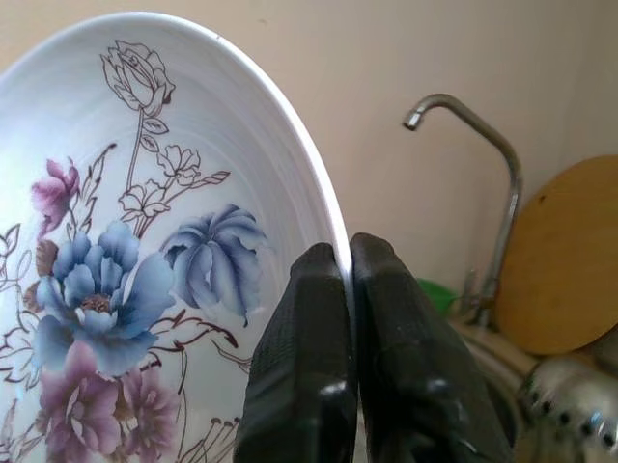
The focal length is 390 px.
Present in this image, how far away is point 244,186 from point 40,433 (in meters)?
0.12

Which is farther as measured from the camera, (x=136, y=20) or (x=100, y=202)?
(x=100, y=202)

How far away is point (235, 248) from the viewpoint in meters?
0.13

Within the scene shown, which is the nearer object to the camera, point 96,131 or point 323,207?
point 323,207

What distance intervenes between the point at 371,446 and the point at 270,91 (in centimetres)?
8.1

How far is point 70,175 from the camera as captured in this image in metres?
0.16

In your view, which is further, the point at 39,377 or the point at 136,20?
the point at 39,377

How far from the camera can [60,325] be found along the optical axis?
5.85 inches

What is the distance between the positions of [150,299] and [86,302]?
2.9 cm

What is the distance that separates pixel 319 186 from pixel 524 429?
0.37 m

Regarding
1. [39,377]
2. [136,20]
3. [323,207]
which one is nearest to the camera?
[323,207]

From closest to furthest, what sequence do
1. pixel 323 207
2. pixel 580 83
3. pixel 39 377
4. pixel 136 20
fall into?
1. pixel 323 207
2. pixel 136 20
3. pixel 39 377
4. pixel 580 83

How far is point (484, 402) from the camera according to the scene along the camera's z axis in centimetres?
6.3

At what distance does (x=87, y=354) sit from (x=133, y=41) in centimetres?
11.2

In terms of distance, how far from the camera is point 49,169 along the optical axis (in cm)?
15.9

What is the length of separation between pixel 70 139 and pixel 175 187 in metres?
0.05

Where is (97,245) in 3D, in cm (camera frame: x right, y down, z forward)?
(-8.2, 0.7, 15.1)

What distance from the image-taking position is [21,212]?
158 millimetres

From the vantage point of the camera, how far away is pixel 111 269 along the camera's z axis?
146mm

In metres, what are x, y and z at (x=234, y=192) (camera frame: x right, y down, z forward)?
(-0.025, -0.011, 0.131)

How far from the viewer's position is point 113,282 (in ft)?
0.47

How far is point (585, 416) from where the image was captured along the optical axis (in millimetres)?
347

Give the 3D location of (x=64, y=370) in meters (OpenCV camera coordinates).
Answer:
(-0.090, 0.053, 0.143)
